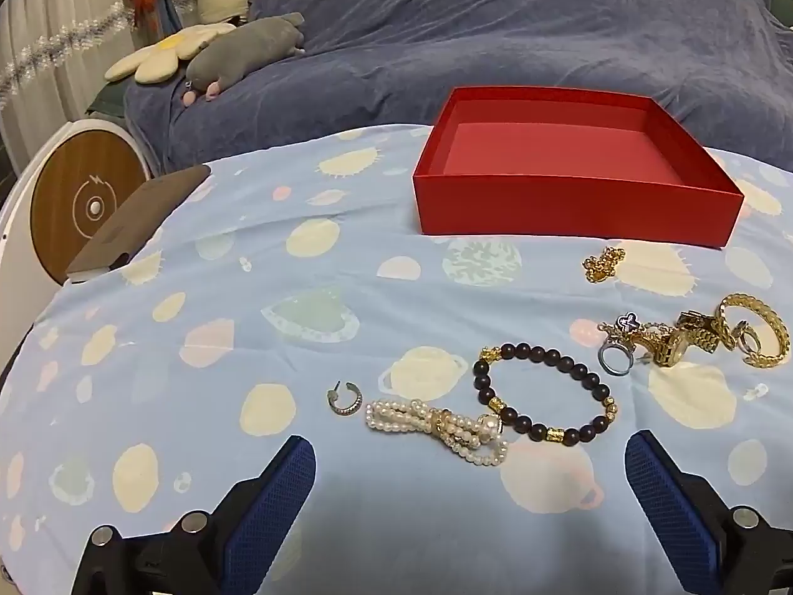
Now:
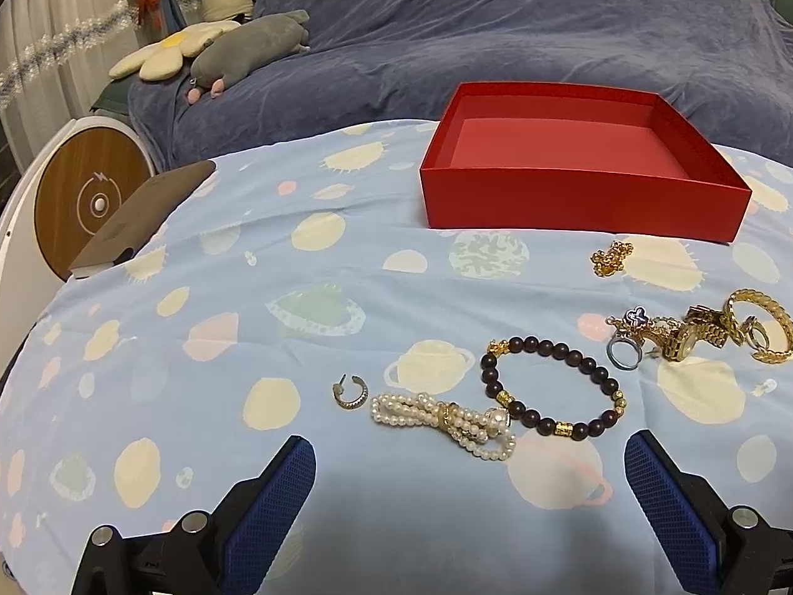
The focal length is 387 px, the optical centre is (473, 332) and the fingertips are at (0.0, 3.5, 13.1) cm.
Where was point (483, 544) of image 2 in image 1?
[477, 546]
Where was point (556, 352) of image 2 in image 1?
[548, 358]
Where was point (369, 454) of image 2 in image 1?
[364, 460]
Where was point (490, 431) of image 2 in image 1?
[483, 438]
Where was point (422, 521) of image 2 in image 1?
[417, 524]
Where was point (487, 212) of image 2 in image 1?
[480, 218]
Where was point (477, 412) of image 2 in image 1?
[470, 418]
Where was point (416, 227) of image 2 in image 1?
[410, 234]
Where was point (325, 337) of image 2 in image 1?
[320, 343]
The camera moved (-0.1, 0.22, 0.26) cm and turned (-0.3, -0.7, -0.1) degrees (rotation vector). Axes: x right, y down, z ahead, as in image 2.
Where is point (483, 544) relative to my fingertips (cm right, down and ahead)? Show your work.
Match in image 1: (477, 546)
Lens distortion: too large to triangulate
Depth by eye ~ 14.0 cm
Right of the camera ~ 0.4 cm
Down from the camera ~ 8.6 cm
Offset = (right, down, depth) - fingertips = (0.4, 8.6, 14.0) - (0.0, 3.5, 13.1) = (0.4, 5.1, 0.9) cm
Between the fingers? no
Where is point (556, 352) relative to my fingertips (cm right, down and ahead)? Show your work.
Match in image 1: (548, 358)
Lens distortion: small
With the camera's turn undone = (548, 358) rotated by (0.3, 0.7, 0.1) degrees = (553, 356)
Disparity in y = 356 - 352 = 4 px, too small to triangulate
Depth by eye ~ 19.5 cm
Right of the camera = (x - centre x) * depth / focal length = (556 - 473) * 19.5 / 387 = 4.2 cm
Down from the camera = (y - centre y) * depth / focal length = (352 - 332) * 19.5 / 387 = 1.0 cm
Offset = (right, down, depth) - fingertips = (4.2, 1.0, 19.5) - (0.0, 3.5, 13.1) = (4.2, -2.5, 6.4) cm
Between the fingers? no
